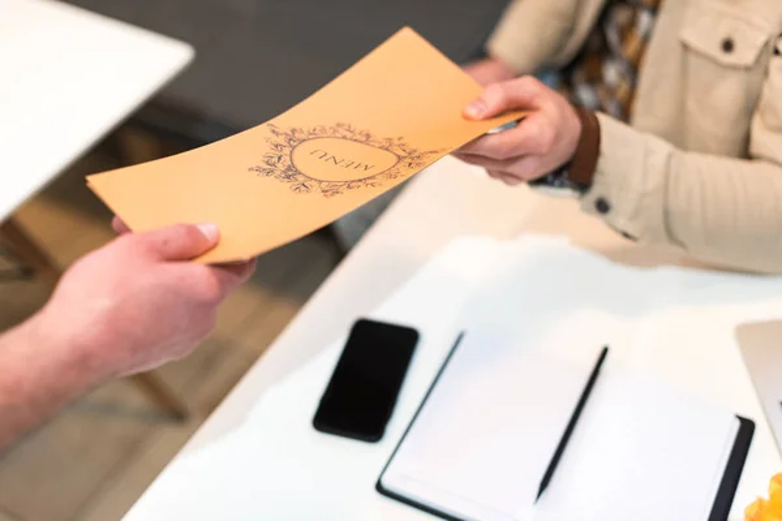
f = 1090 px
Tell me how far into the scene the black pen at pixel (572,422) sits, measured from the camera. 34.0 inches
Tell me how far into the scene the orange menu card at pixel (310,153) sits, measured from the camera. 31.8 inches
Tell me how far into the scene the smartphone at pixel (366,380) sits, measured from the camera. 35.6 inches
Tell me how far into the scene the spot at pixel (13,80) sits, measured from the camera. 44.1 inches
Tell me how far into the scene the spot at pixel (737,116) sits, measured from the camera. 38.6 inches
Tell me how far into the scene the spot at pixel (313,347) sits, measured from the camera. 37.0 inches
